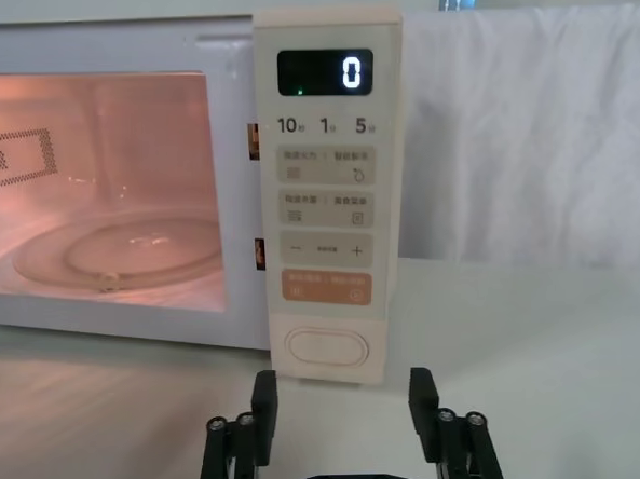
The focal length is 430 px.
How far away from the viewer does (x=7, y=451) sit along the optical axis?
0.26m

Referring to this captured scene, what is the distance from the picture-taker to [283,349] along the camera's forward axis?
298mm

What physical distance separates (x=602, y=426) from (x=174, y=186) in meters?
0.53

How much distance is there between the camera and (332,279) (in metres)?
0.27

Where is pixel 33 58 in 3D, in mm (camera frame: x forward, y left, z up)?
(255, 172, 109)

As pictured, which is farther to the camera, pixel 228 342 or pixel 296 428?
pixel 228 342

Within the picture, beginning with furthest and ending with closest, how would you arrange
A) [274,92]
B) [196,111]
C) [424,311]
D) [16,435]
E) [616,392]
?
[196,111]
[424,311]
[616,392]
[16,435]
[274,92]

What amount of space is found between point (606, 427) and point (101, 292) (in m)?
0.39

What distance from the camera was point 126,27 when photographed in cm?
24.1

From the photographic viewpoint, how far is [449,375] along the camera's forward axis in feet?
1.08

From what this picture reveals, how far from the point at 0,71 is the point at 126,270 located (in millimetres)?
185

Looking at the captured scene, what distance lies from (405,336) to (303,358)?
12.0 centimetres

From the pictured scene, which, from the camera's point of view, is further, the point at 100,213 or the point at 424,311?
the point at 100,213

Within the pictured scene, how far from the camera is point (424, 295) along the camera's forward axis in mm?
453

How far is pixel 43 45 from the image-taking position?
251 mm

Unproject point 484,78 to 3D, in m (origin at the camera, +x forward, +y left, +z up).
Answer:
(0.543, -0.211, 0.207)

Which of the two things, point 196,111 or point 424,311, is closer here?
point 424,311

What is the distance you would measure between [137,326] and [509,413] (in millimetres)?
290

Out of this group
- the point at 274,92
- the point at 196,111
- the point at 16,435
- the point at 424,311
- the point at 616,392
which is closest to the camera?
the point at 274,92

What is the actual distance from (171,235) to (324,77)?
12.07 inches

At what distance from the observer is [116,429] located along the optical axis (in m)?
0.28

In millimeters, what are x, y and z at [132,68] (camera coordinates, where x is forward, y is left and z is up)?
(249, 110, 100)

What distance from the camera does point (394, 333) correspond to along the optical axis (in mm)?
383
